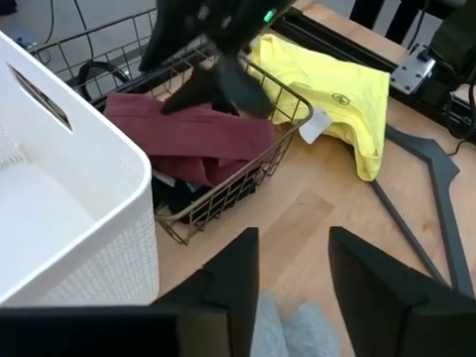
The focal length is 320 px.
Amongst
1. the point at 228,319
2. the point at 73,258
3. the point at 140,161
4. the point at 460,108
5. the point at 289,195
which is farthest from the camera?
the point at 460,108

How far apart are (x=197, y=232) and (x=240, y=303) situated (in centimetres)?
33.7

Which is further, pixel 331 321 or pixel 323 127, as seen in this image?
pixel 323 127

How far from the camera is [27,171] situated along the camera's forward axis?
1.376ft

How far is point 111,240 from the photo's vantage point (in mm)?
183

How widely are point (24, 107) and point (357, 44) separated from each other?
59.2 centimetres

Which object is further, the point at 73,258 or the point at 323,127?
the point at 323,127

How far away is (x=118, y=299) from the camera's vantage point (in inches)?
10.10

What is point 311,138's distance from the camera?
458 millimetres

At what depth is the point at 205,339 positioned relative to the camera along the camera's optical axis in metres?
0.046

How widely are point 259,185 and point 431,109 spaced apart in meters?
0.363

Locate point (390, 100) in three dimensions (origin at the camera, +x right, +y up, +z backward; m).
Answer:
(0.285, 0.146, -0.579)

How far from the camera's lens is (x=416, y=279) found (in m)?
0.065

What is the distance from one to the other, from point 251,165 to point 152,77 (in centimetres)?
28.0

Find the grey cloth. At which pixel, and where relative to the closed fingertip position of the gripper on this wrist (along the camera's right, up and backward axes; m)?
(287,326), offset (0.031, -0.128, -0.208)

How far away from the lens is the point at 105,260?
0.634 ft

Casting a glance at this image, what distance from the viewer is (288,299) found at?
1.176ft

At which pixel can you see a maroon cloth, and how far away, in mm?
(191, 139), 379 mm

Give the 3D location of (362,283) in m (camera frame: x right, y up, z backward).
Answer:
(0.030, -0.025, -0.075)
